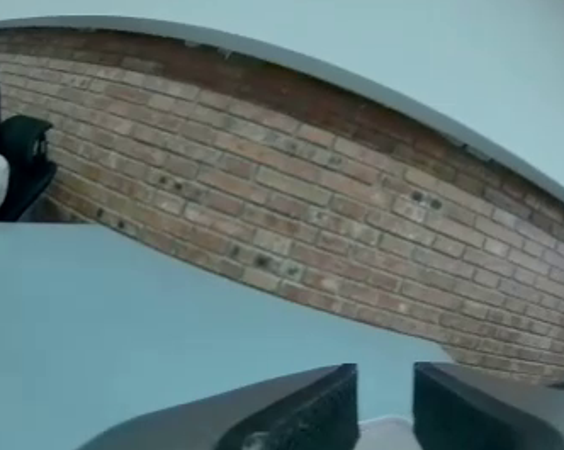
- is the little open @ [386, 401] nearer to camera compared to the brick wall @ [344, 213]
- Yes.
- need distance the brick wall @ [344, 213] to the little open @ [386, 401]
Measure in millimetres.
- 544 millimetres.
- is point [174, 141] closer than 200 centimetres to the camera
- Yes.
